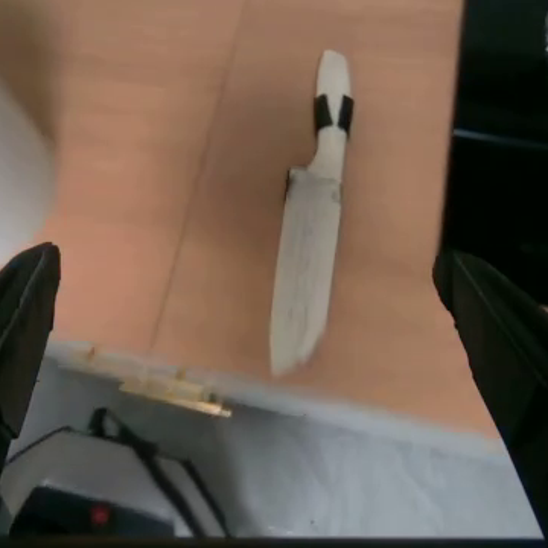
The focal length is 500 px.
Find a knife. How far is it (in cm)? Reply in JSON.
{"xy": [315, 244], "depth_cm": 35.1}
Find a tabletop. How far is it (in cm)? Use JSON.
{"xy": [186, 152], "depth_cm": 39.0}
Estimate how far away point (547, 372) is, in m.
0.09
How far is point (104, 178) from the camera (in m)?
0.39
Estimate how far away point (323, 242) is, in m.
0.35
